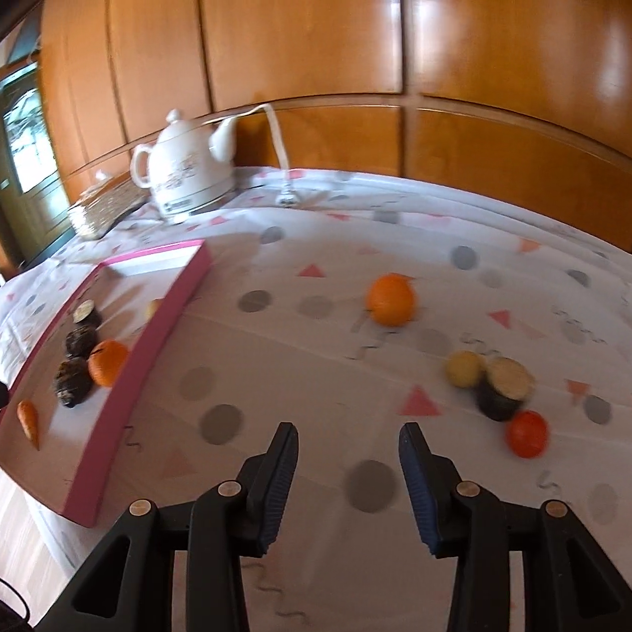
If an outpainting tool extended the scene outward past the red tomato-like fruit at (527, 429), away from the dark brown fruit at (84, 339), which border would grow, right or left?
Right
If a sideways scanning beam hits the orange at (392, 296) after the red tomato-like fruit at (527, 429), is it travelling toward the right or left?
Left
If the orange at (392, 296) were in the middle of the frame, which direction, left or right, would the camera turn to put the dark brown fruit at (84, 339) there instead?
Left
